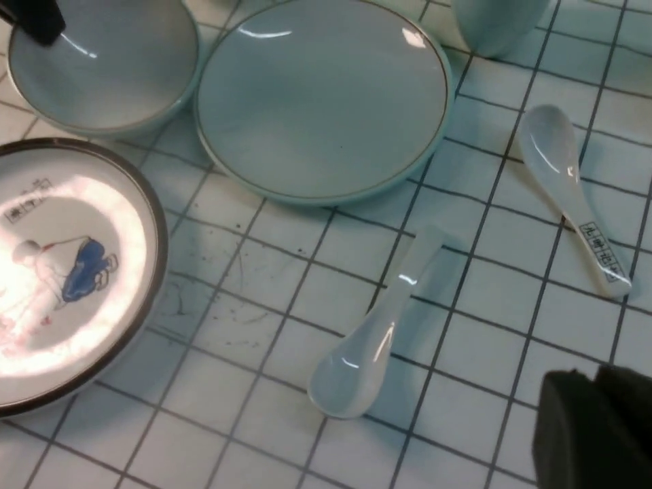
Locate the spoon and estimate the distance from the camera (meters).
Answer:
(376, 332), 0.377 meters

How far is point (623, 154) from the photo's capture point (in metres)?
0.417

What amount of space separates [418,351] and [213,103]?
0.229 meters

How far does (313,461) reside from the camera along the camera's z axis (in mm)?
351

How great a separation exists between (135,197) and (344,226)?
14.1 centimetres

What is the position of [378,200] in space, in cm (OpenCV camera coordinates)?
(3.6, -3.0, 42.0)

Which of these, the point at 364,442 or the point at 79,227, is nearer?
the point at 364,442

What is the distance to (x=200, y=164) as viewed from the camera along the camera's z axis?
0.447 m

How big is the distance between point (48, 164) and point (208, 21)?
0.554ft

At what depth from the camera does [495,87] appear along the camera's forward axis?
17.77 inches

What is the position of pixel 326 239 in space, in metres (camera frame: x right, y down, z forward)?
(0.000, -0.003, 0.411)

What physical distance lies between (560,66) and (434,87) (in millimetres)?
101

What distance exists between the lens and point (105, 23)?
1.523ft

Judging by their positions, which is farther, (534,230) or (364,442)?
(534,230)

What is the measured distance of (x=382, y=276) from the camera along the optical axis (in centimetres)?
39.6

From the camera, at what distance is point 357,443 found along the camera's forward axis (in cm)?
35.2

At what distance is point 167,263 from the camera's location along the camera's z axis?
0.397m

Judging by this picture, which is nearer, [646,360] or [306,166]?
[646,360]
